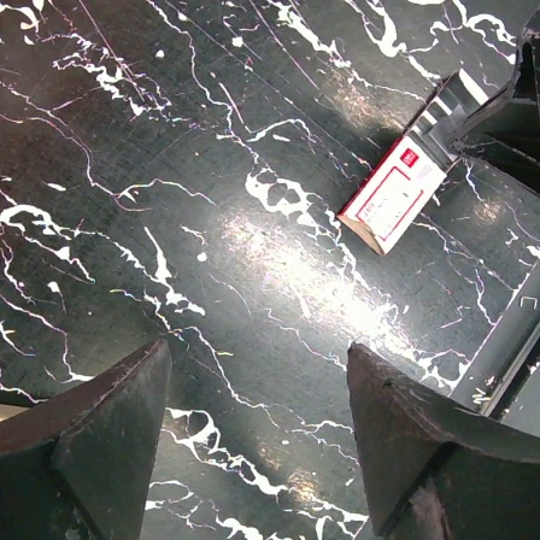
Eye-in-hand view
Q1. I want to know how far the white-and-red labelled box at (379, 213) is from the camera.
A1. It's roughly 302 millimetres from the lens.

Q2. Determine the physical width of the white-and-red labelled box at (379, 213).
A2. Probably around 40 millimetres.

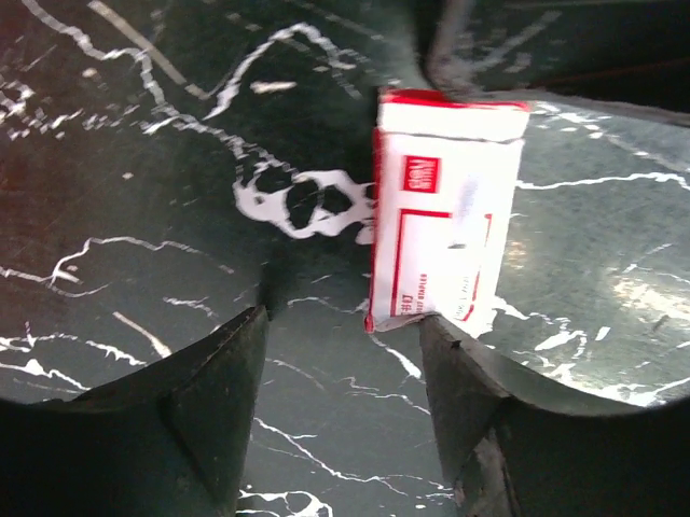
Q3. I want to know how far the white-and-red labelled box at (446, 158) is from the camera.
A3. It's roughly 118 millimetres from the lens.

